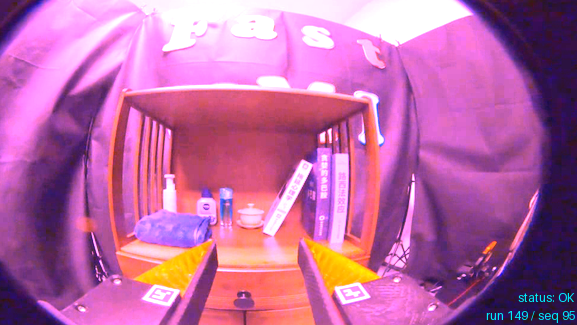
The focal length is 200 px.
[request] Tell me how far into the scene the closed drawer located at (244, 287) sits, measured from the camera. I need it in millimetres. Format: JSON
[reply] {"value_mm": 288}
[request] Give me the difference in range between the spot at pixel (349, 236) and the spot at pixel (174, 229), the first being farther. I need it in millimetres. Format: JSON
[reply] {"value_mm": 95}
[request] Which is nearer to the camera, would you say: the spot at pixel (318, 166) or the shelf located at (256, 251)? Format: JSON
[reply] {"value": "shelf located at (256, 251)"}
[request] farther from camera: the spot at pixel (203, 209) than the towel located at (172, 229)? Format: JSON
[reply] {"value": true}
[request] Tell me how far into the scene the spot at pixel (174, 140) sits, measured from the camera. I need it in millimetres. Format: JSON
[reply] {"value_mm": 610}
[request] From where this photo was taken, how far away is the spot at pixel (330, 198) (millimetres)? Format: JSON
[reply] {"value_mm": 477}
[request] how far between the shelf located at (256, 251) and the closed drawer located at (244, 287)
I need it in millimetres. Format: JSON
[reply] {"value_mm": 111}
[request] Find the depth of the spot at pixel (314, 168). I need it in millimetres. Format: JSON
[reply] {"value_mm": 520}
